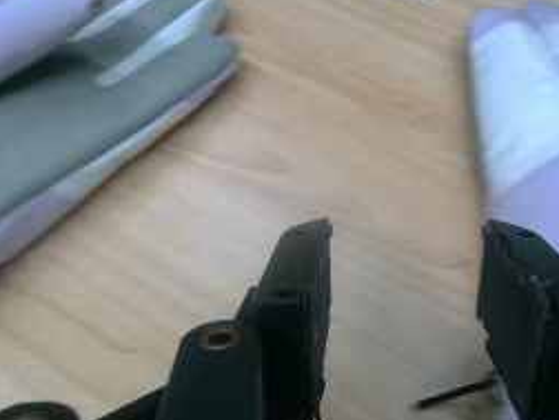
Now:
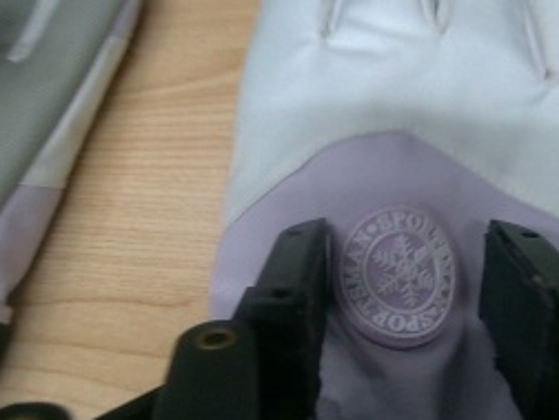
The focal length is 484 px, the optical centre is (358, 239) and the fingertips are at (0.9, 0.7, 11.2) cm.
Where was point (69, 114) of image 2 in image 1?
[121, 147]
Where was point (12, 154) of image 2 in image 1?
[56, 161]
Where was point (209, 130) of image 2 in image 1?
[222, 212]
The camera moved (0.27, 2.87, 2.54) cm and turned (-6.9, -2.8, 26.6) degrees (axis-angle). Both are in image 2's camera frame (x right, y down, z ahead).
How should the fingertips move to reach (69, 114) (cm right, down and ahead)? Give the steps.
Match in image 1: (121, 147)
Lens distortion: small
Without the rotation = (121, 147) rotated by (6.9, 2.8, -26.6) degrees = (116, 201)
Parallax in y = 201 - 114 = 87 px
Pixels from centre = 201 - 239 = -38 px
Depth = (focal length * move down - pixels from centre * move ahead) / parallax = (484 * 2.87 - (-38) * 2.54) / 87 = (1389.08 - (-96.52)) / 87 = 1485.6 / 87 = 17.1 cm
Right of the camera = (x - centre x) * depth / focal length = (69 - 358) * 17.1 / 484 = -10.2 cm
Down from the camera = (y - centre y) * depth / focal length = (114 - 239) * 17.1 / 484 = -4.4 cm
Offset = (right, down, depth) - fingertips = (-10.2, -4.4, 17.1) - (0.9, 0.7, 11.2) = (-11.1, -5.1, 5.9) cm
Between the fingers? no
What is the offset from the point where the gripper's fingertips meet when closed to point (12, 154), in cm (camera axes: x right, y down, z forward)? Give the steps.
Match in image 1: (56, 161)
Lens distortion: small
Without the rotation = (56, 161) rotated by (6.9, 2.8, -26.6) degrees = (69, 242)
Parallax in y = 242 - 154 = 88 px
Pixels from centre = 242 - 239 = 3 px
Depth = (focal length * move down - pixels from centre * move ahead) / parallax = (484 * 2.87 - 3 * 2.54) / 88 = (1389.08 - 7.62) / 88 = 1381.46 / 88 = 15.7 cm
Right of the camera: about -11.4 cm
Down from the camera: about -2.8 cm
Offset = (right, down, depth) - fingertips = (-11.4, -2.8, 15.7) - (0.9, 0.7, 11.2) = (-12.3, -3.5, 4.5) cm
Between the fingers? no
